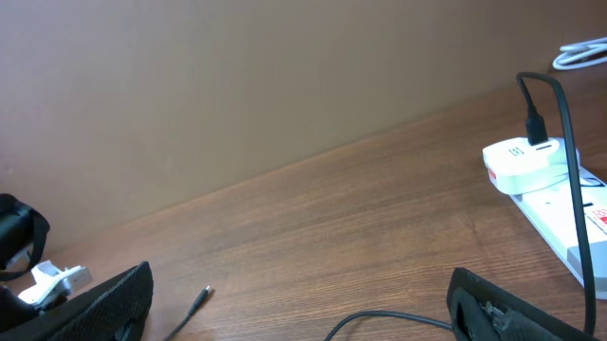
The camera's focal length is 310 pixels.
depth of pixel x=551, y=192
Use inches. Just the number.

10.8

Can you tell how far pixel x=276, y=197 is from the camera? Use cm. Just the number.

55.7

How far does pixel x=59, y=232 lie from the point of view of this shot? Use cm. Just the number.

83.4

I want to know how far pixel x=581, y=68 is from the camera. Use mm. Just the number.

482

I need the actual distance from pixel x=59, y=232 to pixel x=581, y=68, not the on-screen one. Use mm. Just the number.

1207

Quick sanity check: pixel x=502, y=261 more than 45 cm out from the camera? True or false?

False

